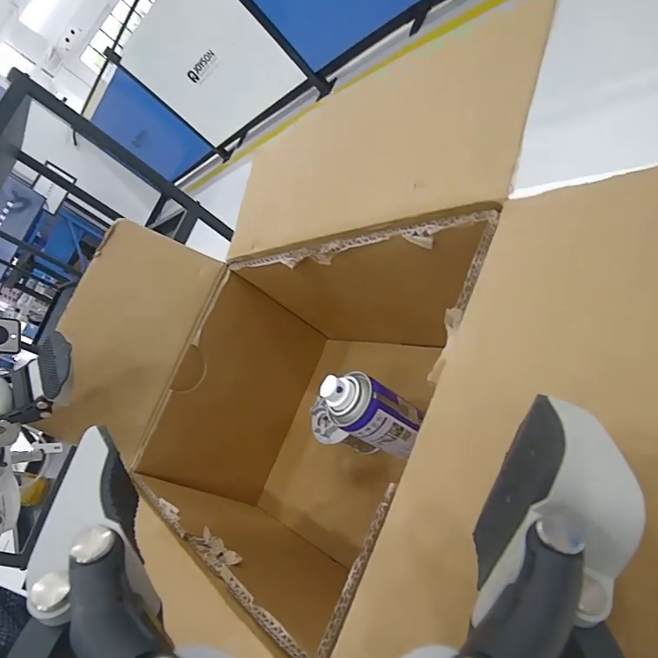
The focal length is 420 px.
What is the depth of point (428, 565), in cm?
16.4
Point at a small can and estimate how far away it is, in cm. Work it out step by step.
Location: (365, 408)
Opposite edges: (355, 438), (382, 384)
Size in pixels = √((382 - 355)² + (438 - 384)²) = 60 px
Real size ≈ 4.4 cm
Distance from the camera = focal length × real size / size in pixels = 420 × 4.4 / 60 = 30.8 cm
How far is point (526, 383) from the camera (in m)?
0.164
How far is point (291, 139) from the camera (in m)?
0.388
